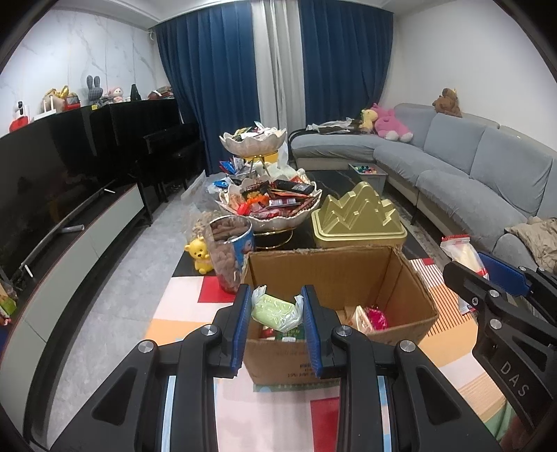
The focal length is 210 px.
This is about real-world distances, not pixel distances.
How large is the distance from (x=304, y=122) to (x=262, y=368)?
2699 mm

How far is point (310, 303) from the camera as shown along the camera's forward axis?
0.332 ft

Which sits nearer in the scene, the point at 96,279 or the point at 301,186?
the point at 301,186

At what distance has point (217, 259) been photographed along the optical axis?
0.399m

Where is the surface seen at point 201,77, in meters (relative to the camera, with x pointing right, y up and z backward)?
(-0.901, 1.919, -1.930)

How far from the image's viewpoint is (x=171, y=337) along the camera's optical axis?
0.354 metres

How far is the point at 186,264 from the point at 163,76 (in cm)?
288.1

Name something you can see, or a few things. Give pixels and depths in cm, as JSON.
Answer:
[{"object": "colourful patchwork mat", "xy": [181, 306], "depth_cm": 42.1}, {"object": "pale green snack packet", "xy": [275, 310], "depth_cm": 11.7}, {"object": "open cardboard box", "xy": [411, 296], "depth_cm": 25.1}, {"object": "small yellow bear toy", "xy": [199, 256], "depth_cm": 48.4}]

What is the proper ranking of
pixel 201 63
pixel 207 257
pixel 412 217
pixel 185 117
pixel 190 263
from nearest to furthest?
pixel 207 257, pixel 190 263, pixel 412 217, pixel 201 63, pixel 185 117

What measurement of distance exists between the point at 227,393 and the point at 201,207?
18.15 inches

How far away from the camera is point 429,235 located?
1.174 meters

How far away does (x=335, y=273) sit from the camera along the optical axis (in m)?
0.329

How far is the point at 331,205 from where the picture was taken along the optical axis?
0.419 meters

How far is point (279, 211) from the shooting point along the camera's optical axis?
525mm

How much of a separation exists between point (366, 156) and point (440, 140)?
777 mm

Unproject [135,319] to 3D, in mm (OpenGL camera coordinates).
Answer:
(-702, -414, -849)

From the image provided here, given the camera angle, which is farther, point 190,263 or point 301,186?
point 301,186

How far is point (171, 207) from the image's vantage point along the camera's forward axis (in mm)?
1898
